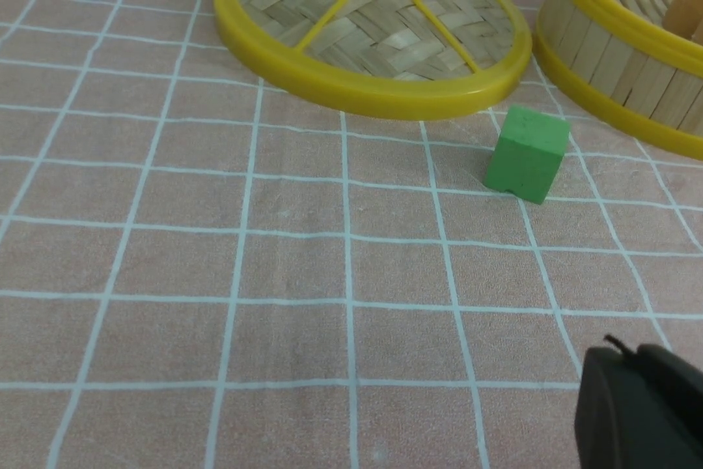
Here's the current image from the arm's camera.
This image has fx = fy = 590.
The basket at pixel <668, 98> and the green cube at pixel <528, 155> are 12 centimeters apart.
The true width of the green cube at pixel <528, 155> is 3 centimeters.
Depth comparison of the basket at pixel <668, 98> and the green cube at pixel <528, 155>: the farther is the basket.
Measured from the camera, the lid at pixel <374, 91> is 34 centimeters away.
